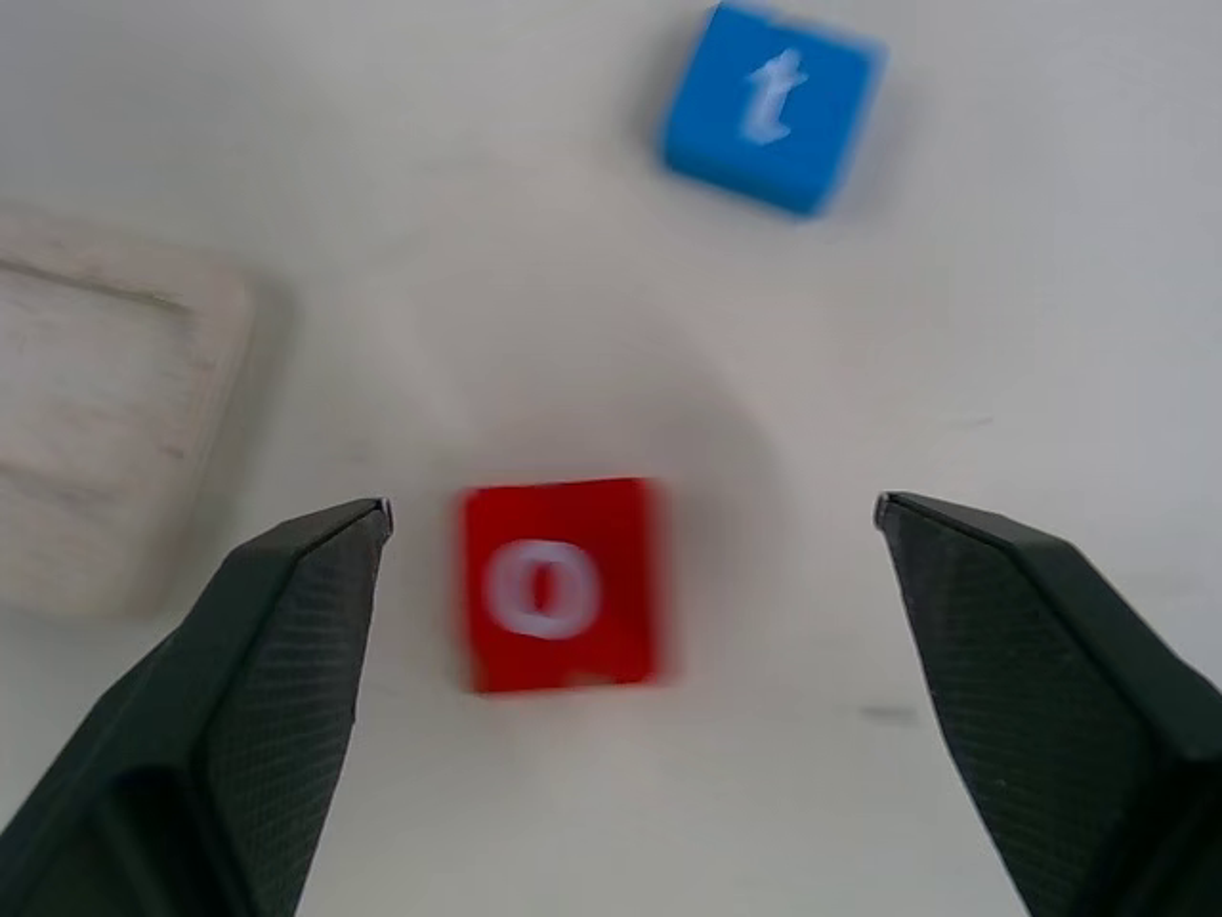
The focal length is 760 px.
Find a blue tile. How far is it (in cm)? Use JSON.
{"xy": [766, 119], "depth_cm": 12.7}
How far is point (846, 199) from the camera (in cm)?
13.7
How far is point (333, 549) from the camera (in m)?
0.082
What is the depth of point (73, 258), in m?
0.133
